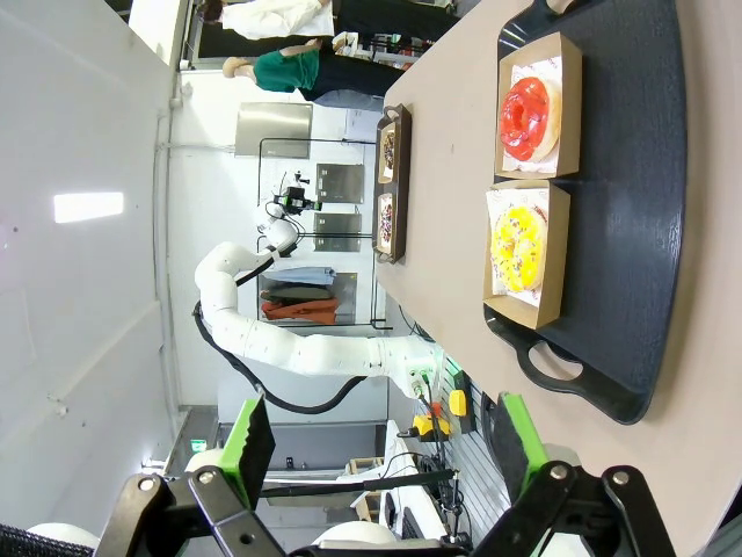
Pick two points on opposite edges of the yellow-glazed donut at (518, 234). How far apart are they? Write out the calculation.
Actual size ≈ 9.2 cm
Opposite edges: (518, 205), (518, 291)
Size in pixels = 291 − 205 = 86 px
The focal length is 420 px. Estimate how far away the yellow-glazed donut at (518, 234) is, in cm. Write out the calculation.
Distance = focal length × actual size ÷ size in pixels = 420 × 9.2 ÷ 86 = 44.9 cm
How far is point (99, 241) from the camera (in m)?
2.53
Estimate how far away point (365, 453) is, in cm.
490.9
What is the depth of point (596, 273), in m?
0.34
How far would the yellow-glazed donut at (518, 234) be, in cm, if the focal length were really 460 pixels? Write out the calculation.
Distance = focal length × actual size ÷ size in pixels = 460 × 9.2 ÷ 86 = 49.2 cm
